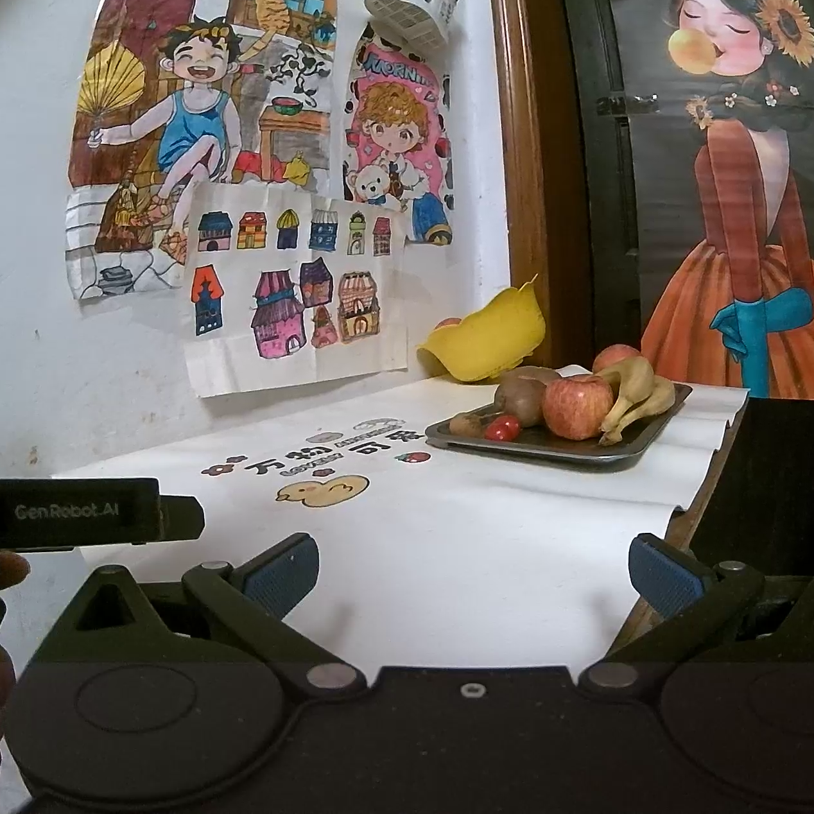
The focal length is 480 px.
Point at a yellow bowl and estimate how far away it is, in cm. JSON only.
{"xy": [491, 343], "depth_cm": 68.4}
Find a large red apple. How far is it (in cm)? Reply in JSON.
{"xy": [576, 404], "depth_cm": 41.2}
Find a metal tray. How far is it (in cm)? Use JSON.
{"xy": [601, 456], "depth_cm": 34.7}
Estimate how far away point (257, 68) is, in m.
0.459
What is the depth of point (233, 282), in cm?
51.2
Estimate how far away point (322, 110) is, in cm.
56.2
